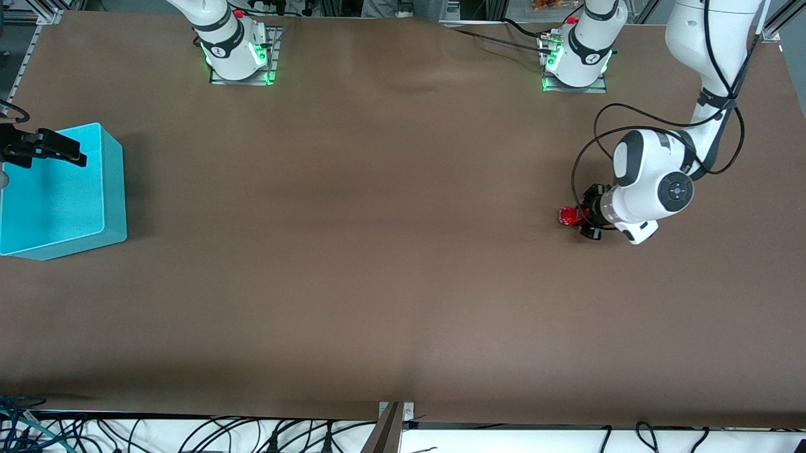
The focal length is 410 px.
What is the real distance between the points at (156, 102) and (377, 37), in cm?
69.9
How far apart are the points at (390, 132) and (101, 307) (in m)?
0.886
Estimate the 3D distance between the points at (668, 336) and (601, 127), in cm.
60.1
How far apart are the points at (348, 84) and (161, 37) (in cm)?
63.5
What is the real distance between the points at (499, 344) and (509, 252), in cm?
23.8
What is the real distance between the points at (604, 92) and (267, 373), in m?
1.230
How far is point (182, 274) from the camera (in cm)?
106.5
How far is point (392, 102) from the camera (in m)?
1.212
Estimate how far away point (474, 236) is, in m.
1.098
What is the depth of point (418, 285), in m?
1.057
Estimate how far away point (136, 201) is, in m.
1.131
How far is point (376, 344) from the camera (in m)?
1.006
